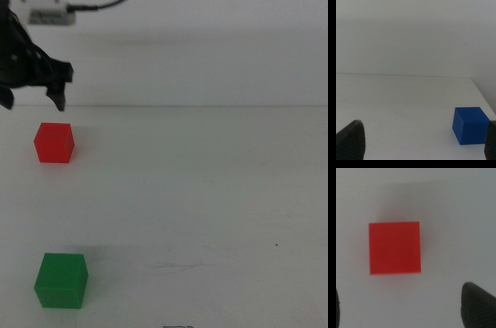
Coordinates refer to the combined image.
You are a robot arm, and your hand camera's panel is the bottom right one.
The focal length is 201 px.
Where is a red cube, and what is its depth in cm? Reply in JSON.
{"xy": [395, 248], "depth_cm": 19.3}
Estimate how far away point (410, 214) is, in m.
0.255
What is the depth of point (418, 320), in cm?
24.7
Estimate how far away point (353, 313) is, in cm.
24.6
